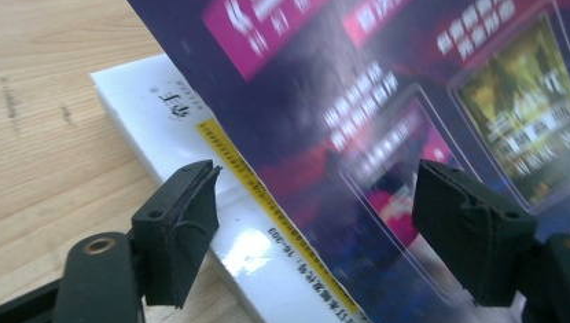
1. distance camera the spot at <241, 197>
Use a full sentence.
From the lens, the spot at <241, 197> is about 11.1 centimetres away.
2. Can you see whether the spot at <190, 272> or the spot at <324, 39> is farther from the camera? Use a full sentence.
In terms of distance to the camera, between the spot at <190, 272> and the spot at <324, 39> the larger belongs to the spot at <324, 39>.
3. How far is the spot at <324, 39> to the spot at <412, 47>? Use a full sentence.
Measured point to point, the spot at <324, 39> and the spot at <412, 47> are 3.3 centimetres apart.
